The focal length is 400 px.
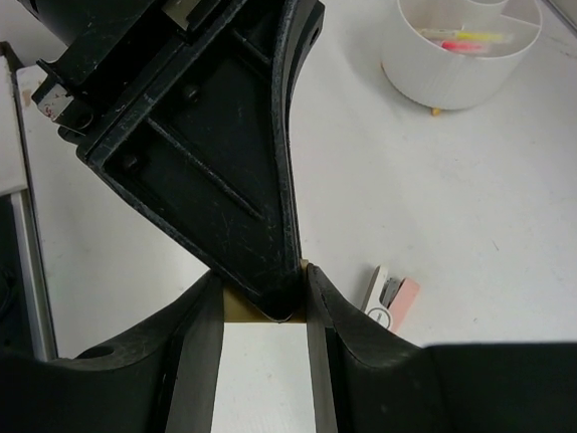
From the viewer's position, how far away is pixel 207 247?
0.131 metres

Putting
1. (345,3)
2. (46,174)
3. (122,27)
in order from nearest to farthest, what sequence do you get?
(122,27)
(46,174)
(345,3)

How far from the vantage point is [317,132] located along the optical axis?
450mm

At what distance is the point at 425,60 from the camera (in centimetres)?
40.2

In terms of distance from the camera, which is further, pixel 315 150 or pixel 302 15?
pixel 315 150

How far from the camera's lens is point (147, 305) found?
35.9 cm

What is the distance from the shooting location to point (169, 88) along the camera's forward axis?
120mm

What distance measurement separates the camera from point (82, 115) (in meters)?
0.116

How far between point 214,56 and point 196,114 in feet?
0.061

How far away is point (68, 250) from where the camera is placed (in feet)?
1.240

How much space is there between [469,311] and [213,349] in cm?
32.5

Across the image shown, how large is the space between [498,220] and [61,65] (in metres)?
0.416

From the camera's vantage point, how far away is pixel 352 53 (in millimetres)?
505

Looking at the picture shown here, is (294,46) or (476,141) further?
(476,141)

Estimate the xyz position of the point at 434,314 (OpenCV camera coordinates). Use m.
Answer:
(0.136, 0.092, 0.368)

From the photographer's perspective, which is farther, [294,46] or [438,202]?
[438,202]

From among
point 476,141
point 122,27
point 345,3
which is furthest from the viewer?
point 345,3

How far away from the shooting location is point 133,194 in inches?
4.88

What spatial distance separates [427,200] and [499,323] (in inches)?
5.39

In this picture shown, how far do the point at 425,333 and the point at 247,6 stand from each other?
32.4cm

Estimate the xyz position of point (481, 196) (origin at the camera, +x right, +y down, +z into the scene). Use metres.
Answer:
(0.205, -0.021, 0.425)

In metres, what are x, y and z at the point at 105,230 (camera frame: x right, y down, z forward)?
(-0.182, 0.014, 0.389)

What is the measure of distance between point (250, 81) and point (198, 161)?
0.099 feet
